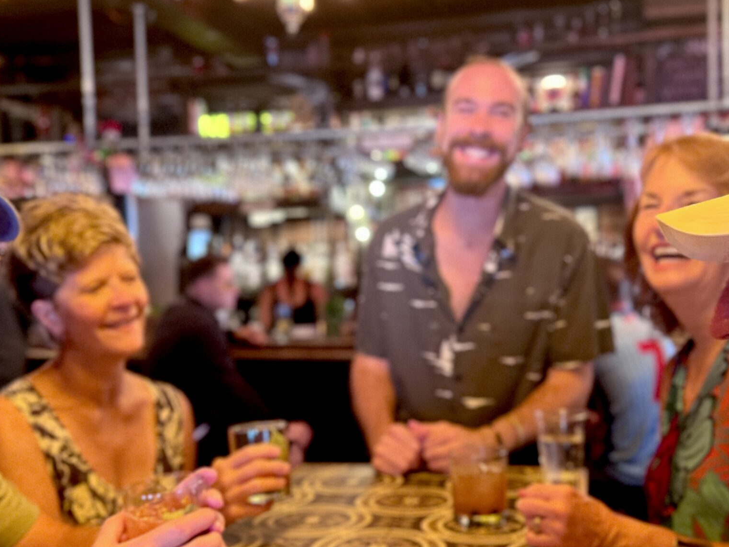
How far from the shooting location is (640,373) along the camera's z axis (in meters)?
3.31

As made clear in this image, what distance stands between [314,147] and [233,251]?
165 inches

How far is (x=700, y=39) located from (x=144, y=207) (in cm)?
545

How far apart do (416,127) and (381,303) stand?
2263mm

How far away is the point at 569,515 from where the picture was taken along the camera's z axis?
1512 mm

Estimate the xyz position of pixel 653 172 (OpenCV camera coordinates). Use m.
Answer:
(0.67, -0.24, 1.97)

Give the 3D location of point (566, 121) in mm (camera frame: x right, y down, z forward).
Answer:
(1133, -849, 4764)

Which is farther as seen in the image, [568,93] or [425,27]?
[425,27]

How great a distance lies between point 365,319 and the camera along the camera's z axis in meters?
2.91

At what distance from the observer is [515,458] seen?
2561 millimetres

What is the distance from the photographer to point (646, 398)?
3.27 meters

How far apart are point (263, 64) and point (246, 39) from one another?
358 millimetres

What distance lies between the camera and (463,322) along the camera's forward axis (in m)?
2.73

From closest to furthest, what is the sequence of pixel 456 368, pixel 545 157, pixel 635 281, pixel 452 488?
pixel 452 488
pixel 635 281
pixel 456 368
pixel 545 157

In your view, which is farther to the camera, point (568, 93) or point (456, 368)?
point (568, 93)

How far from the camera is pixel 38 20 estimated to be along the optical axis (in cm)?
717

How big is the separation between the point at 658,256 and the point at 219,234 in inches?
314

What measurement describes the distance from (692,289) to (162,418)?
1.34 metres

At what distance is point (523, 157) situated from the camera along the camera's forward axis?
194 inches

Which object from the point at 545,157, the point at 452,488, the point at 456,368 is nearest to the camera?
the point at 452,488

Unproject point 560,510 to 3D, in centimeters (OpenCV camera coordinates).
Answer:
(36, 44, 151)

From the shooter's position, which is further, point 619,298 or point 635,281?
point 619,298

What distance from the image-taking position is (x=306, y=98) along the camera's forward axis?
312 inches
